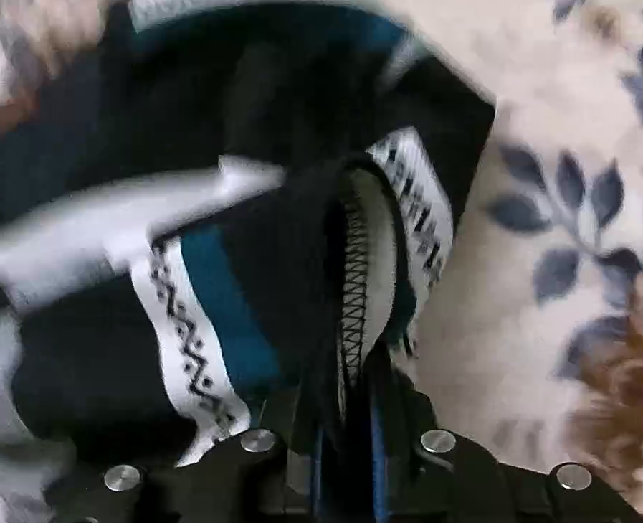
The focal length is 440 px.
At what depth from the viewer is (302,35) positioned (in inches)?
6.92

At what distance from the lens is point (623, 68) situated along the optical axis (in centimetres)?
17.6

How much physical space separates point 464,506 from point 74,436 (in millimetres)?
174

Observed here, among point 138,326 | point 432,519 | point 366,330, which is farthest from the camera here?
point 138,326

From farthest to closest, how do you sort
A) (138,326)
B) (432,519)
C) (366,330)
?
(138,326) > (366,330) > (432,519)

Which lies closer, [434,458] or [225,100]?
[434,458]

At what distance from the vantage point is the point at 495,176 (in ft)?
0.596

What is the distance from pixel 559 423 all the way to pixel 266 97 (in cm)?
19.3

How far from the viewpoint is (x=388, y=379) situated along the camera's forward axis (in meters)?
0.099

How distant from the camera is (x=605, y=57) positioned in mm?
178

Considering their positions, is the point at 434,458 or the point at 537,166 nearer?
the point at 434,458

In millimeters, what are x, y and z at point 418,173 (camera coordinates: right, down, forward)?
(31, -28, 139)

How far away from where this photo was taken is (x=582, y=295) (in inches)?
6.82

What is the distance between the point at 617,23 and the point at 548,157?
102 millimetres

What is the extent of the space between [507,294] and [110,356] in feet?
0.547

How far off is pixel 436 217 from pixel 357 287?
4.1cm

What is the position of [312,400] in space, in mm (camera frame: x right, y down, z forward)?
(-2, 30, 93)

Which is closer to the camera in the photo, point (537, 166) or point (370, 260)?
point (370, 260)

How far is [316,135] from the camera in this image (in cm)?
17.9

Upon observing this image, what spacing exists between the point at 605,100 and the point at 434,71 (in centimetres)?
9.7

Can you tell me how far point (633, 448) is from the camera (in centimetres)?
16.3

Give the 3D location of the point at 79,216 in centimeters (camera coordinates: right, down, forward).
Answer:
(-11.9, -2.1, 19.5)

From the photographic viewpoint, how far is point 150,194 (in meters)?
0.189
